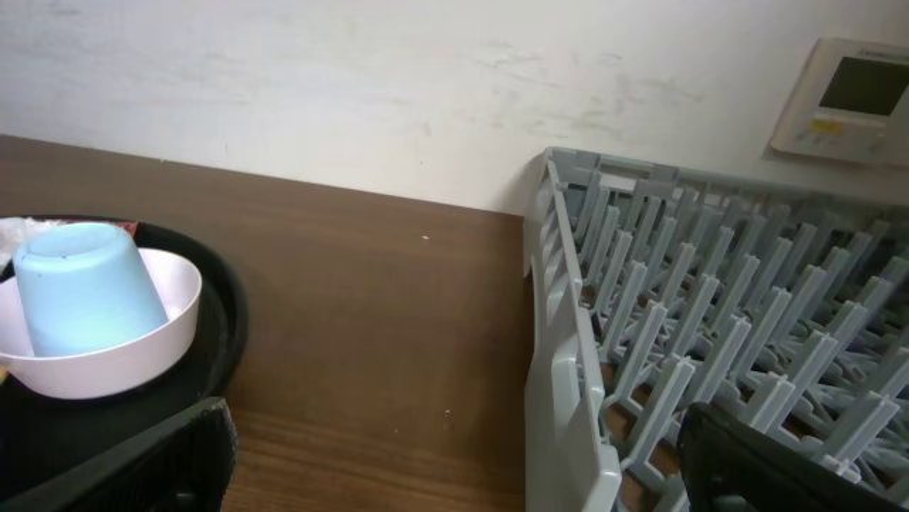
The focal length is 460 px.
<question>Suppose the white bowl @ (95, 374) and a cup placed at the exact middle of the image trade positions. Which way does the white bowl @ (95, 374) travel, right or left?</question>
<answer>right</answer>
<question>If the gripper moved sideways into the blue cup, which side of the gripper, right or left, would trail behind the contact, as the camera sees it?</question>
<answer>right</answer>
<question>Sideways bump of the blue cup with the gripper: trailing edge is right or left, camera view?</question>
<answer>right</answer>
